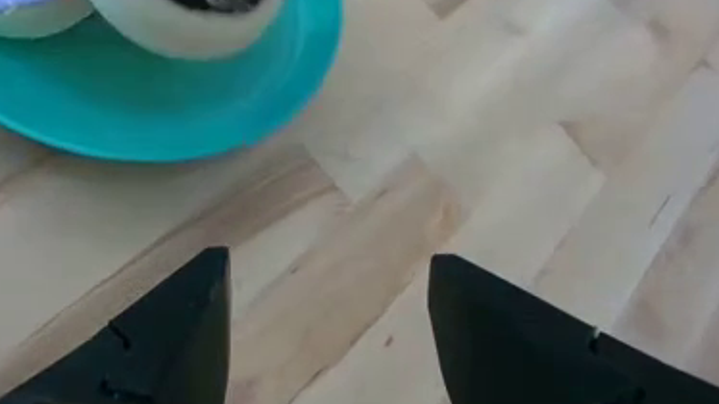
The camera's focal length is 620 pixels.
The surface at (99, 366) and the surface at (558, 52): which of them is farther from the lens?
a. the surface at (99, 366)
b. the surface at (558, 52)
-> b
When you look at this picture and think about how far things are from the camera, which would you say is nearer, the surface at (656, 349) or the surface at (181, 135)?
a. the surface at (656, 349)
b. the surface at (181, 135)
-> b
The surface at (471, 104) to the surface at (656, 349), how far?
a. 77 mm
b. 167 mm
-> b
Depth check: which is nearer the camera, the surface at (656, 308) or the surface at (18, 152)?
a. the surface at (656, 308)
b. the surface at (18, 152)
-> b
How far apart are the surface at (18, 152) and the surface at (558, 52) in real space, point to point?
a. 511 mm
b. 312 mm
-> b
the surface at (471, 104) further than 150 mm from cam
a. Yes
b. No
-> a
